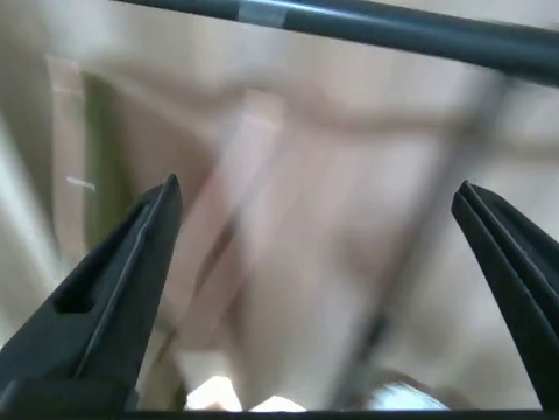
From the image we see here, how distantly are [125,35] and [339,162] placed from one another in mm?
284

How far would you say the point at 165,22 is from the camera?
38.4cm

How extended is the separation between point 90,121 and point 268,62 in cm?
24.7

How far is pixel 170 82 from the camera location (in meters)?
0.43

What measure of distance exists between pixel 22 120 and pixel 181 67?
24.0 centimetres

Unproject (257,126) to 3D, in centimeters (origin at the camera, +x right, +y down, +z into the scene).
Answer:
(-2.5, -10.2, 46.3)

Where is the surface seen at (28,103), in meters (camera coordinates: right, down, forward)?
(-0.312, -0.133, 0.475)

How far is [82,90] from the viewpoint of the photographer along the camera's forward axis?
1.495ft

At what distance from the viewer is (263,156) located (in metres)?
0.49

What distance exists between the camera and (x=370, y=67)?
1.293 feet

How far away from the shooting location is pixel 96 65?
0.43 metres

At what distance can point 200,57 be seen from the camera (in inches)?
16.05

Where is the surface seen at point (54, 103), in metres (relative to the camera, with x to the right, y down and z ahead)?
(-0.277, -0.131, 0.469)

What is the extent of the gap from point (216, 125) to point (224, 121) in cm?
1.3

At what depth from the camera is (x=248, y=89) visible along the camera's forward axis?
42.9 centimetres

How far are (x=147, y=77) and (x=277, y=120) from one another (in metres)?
0.16

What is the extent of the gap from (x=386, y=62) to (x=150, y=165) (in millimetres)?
336

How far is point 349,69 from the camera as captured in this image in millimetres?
399
